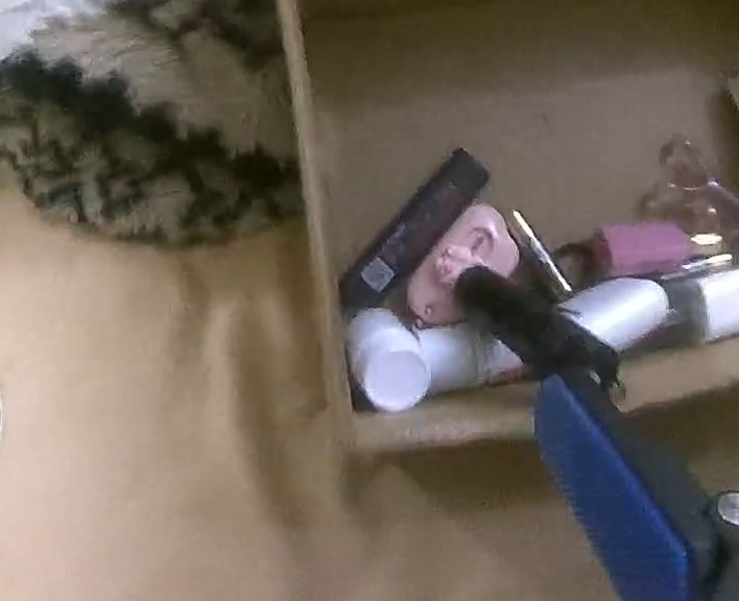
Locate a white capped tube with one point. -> column 394, row 364
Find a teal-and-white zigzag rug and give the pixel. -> No teal-and-white zigzag rug in view
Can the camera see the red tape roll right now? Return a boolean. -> False
